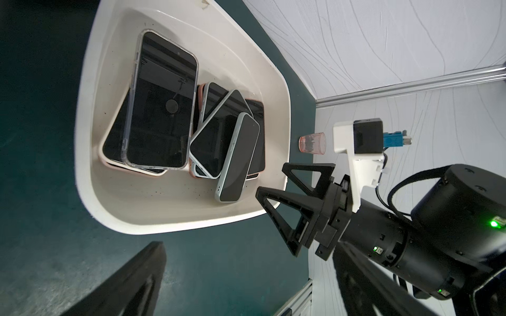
Prompt: Where is the phone @ (246,131) left-right relative to the gripper fingers, and how far?
Response: 0.6 centimeters to the left.

Prompt: How far away along the pointing direction is the phone @ (246,131) from the gripper fingertips?
(1) 25.7 centimeters
(2) 8.0 centimeters
(3) 14.4 centimeters
(4) 4.5 centimeters
Response: (1)

